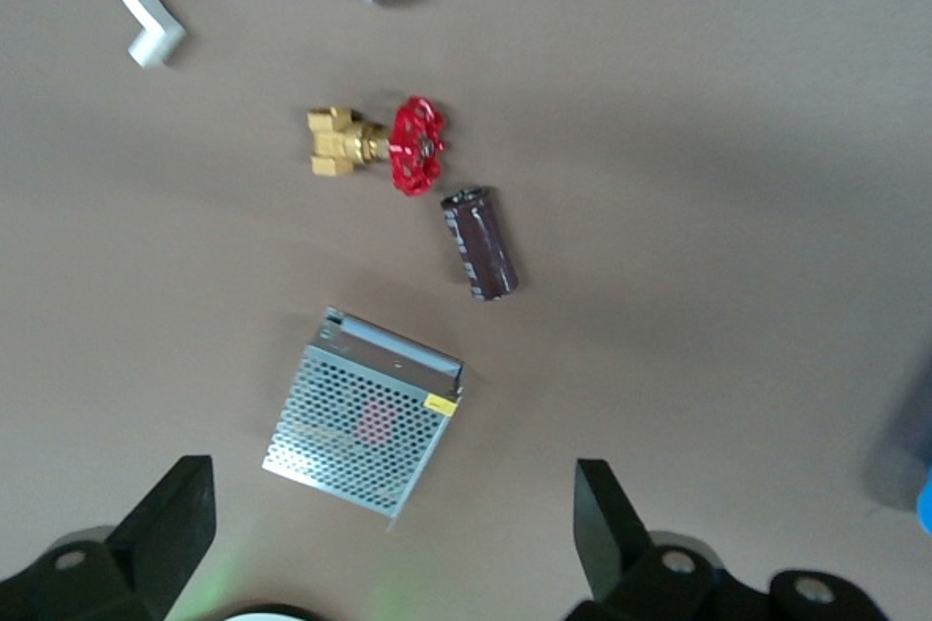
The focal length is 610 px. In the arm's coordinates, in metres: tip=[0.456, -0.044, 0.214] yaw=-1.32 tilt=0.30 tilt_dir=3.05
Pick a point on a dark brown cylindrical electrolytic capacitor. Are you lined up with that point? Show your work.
Dark brown cylindrical electrolytic capacitor: pixel (470, 218)
Where the gripper would land: (450, 241)
Gap right in the picture ≈ 0.012 m
Gap up in the picture ≈ 0.014 m
Picture right, in the arm's axes = (cos(yaw), sin(yaw)) = (cos(-1.32), sin(-1.32)) = (0.248, -0.969)
Picture up, in the arm's axes = (-sin(yaw), cos(yaw)) = (0.969, 0.248)
Move = gap right × picture right + gap up × picture up = 0.012 × (0.248, -0.969) + 0.014 × (0.969, 0.248) = (0.017, -0.008) m
Target = tip + move = (0.456, -0.044) + (0.017, -0.008) = (0.473, -0.052) m
Distance to move = √(0.017² + (-0.008)²) = 0.019 m
Lined up (within 0.02 m)? 0.019 < 0.02, so yes
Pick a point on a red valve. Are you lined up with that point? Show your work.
Red valve: pixel (415, 144)
Where the gripper would land: (450, 241)
Gap right in the picture ≈ -0.016 m
Gap up in the picture ≈ 0.059 m
Picture right, in the arm's axes = (cos(yaw), sin(yaw)) = (cos(-1.32), sin(-1.32)) = (0.248, -0.969)
Picture up, in the arm's axes = (-sin(yaw), cos(yaw)) = (0.969, 0.248)
Move = gap right × picture right + gap up × picture up = -0.016 × (0.248, -0.969) + 0.059 × (0.969, 0.248) = (0.053, 0.030) m
Target = tip + move = (0.456, -0.044) + (0.053, 0.030) = (0.509, -0.014) m
Distance to move = √(0.053² + 0.030²) = 0.061 m
Lined up (within 0.02 m)? 0.061 ≥ 0.02, so no
